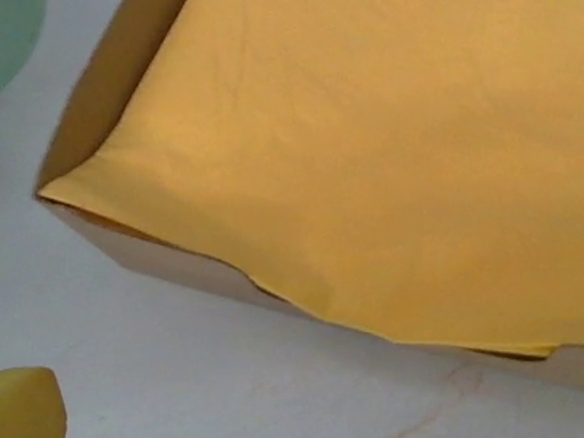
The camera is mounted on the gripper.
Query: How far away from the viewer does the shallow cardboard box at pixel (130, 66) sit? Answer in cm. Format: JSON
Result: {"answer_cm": 20.5}
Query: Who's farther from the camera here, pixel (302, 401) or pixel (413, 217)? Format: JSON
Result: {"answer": "pixel (302, 401)"}
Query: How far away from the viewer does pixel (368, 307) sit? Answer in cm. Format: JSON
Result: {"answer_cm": 17.0}
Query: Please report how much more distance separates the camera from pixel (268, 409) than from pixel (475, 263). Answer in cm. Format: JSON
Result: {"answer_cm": 3.9}
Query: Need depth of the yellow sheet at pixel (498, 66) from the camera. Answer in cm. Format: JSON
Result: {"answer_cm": 18.5}
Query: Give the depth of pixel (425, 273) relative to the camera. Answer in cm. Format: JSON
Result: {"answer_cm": 16.6}
